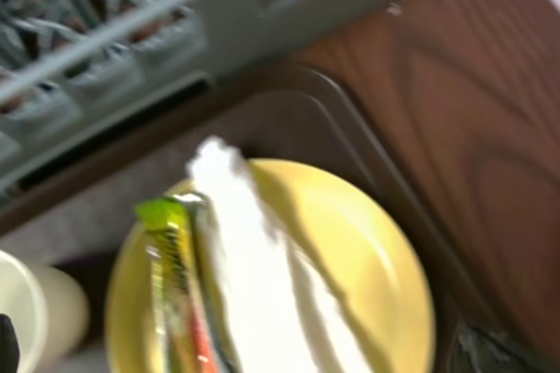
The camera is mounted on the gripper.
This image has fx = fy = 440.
Side of the gripper the wrapper near (190, 313) is on (as seen in the image): left
Moving the wrapper near (190, 313) over to the yellow plate near (368, 265) requires a horizontal shift in the frame to the right.
